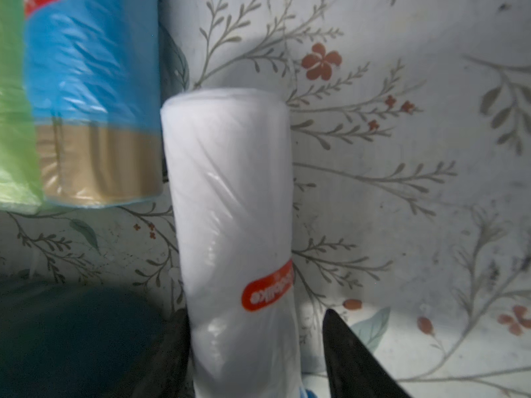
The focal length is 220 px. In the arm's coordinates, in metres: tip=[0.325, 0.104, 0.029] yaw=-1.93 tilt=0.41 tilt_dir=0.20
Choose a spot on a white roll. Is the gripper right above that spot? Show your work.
White roll: at (226, 127)
Going straight down, the gripper lands at: (259, 322)
Offset right in the picture ~ -0.005 m
Offset up in the picture ~ 0.072 m
Picture right, in the arm's axes = (cos(yaw), sin(yaw)) = (cos(-1.93), sin(-1.93)) = (-0.352, -0.936)
Picture up, in the arm's axes = (-sin(yaw), cos(yaw)) = (0.936, -0.352)
Move = offset right * picture right + offset up * picture up = -0.005 * (-0.352, -0.936) + 0.072 * (0.936, -0.352) = (0.069, -0.021) m
Goal = tip + move = (0.325, 0.104) + (0.069, -0.021) = (0.394, 0.083) m
Length of the move = sqrt(0.069**2 + (-0.021)**2) = 0.072 m
Lined up (within 0.02 m)? 0.072 >= 0.02, so no
